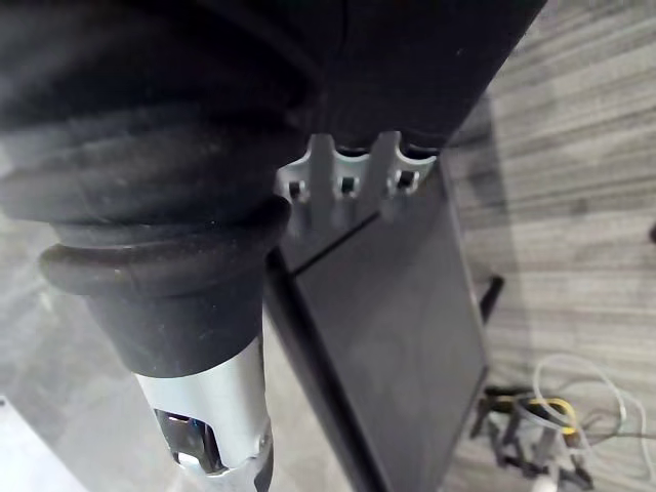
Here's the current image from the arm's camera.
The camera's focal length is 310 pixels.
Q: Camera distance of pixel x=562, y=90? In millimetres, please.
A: The depth is 481 millimetres.
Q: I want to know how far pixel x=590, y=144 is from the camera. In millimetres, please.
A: Pixel x=590, y=144 sits about 492 millimetres away.
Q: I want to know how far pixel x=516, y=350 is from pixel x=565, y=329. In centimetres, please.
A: About 13 centimetres.
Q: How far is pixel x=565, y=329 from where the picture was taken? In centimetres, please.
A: Somewhere near 67 centimetres.
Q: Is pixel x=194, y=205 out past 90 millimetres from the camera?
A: no
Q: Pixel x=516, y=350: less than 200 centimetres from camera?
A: yes
